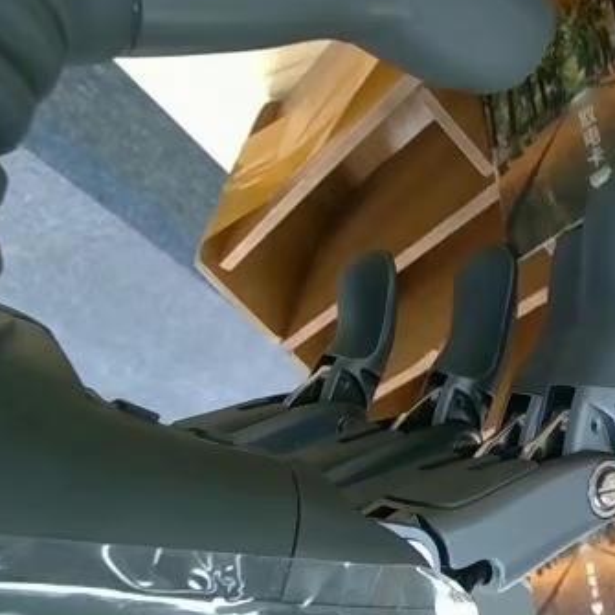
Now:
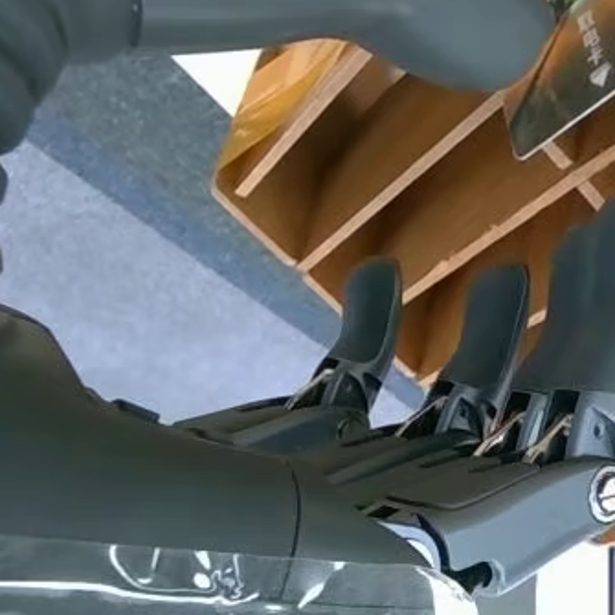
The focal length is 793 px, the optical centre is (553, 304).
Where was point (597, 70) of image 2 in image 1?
[598, 173]
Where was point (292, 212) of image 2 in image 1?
[278, 292]
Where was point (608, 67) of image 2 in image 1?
[609, 170]
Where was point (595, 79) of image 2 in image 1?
[596, 183]
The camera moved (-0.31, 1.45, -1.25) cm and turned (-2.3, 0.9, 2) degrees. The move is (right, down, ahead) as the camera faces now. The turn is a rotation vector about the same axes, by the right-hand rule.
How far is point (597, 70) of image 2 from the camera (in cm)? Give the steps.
Match in image 1: (598, 173)
Lens distortion: small
Without the rotation = (598, 173) rotated by (2.3, -0.9, -2) degrees = (581, 139)
Shift in y = 139 − 70 = 69 px
Pixels from centre = 139 − 304 = -165 px
Depth = (focal length × move down − pixels from centre × move ahead) / shift = (793 × 1.45 − (-165) × (-1.25)) / 69 = (1149.85 − 206.25) / 69 = 943.6 / 69 = 13.7 cm
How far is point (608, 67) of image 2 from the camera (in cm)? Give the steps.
Match in image 1: (609, 170)
Lens distortion: small
Without the rotation = (609, 170) rotated by (2.3, -0.9, -2) degrees = (592, 135)
Shift in y = 135 − 67 = 68 px
Pixels from centre = 135 − 304 = -169 px
Depth = (focal length × move down − pixels from centre × move ahead) / shift = (793 × 1.45 − (-169) × (-1.25)) / 68 = (1149.85 − 211.25) / 68 = 938.6 / 68 = 13.8 cm
